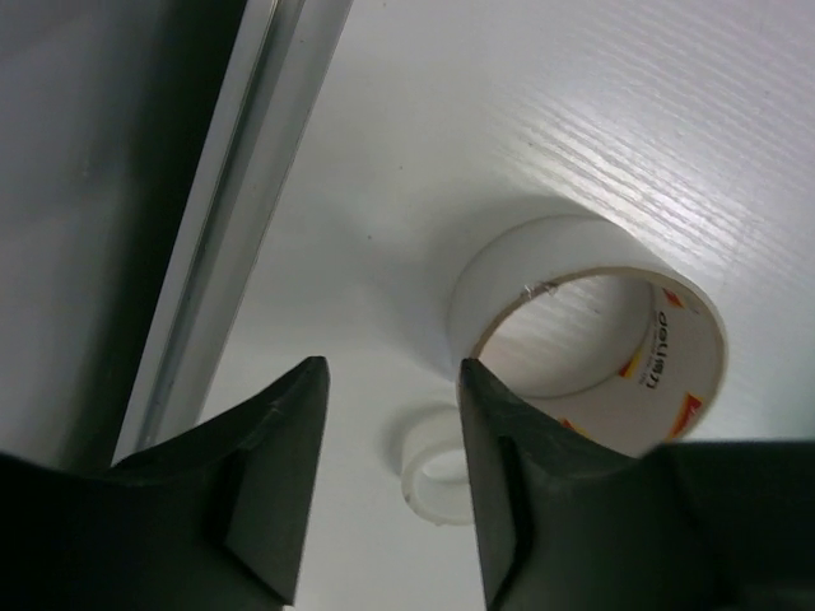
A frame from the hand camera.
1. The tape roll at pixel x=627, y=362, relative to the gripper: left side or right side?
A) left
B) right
B
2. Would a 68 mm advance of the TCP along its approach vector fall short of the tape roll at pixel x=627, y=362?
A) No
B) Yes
A
